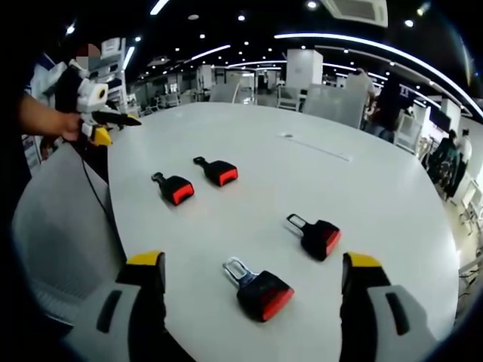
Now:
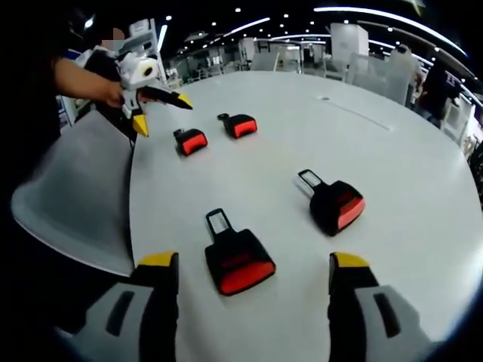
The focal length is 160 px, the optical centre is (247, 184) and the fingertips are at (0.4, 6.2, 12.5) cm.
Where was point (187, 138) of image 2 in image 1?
[174, 187]
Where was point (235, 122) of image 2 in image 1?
[218, 171]
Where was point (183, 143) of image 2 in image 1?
[172, 193]
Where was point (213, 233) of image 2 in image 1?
[236, 279]
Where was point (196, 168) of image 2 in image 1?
[190, 220]
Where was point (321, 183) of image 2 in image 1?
[306, 224]
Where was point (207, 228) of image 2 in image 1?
[228, 275]
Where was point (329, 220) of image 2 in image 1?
[319, 251]
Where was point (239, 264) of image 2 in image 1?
[271, 296]
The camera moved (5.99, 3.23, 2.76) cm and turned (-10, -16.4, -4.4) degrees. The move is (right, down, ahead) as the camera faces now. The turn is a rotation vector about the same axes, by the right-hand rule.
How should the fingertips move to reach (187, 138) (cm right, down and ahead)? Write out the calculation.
Same point in image 1: (174, 187)
Lens distortion: small
Corrected for the turn = (174, 187) rotated by (10, 16.4, 4.4) degrees = (225, 156)
Shift in x = 225 - 187 = 38 px
Pixels from centre = 225 - 247 = -22 px
Depth = (focal length * move right - pixels from centre * move ahead) / shift = (160 * 5.99 - (-22) * 2.76) / 38 = (958.4 - (-60.72)) / 38 = 1019.12 / 38 = 26.8 cm
Right of the camera ~ -10.9 cm
Down from the camera ~ -8.5 cm
Offset = (right, down, depth) - fingertips = (-10.9, -8.5, 26.8) - (0.4, 6.2, 12.5) = (-11.3, -14.7, 14.3) cm
Is that point where the fingertips would close? no
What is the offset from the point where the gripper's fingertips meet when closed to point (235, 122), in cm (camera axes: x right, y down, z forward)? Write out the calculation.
Same point in image 1: (218, 171)
Lens distortion: small
Corrected for the turn = (218, 171) rotated by (10, 16.4, 4.4) degrees = (266, 142)
Shift in x = 266 - 235 = 31 px
Pixels from centre = 266 - 247 = 19 px
Depth = (focal length * move right - pixels from centre * move ahead) / shift = (160 * 5.99 - 19 * 2.76) / 31 = (958.4 - 52.44) / 31 = 905.96 / 31 = 29.2 cm
Right of the camera ~ -2.4 cm
Down from the camera ~ -12.1 cm
Offset = (right, down, depth) - fingertips = (-2.4, -12.1, 29.2) - (0.4, 6.2, 12.5) = (-2.8, -18.3, 16.7) cm
Is that point where the fingertips would close? no
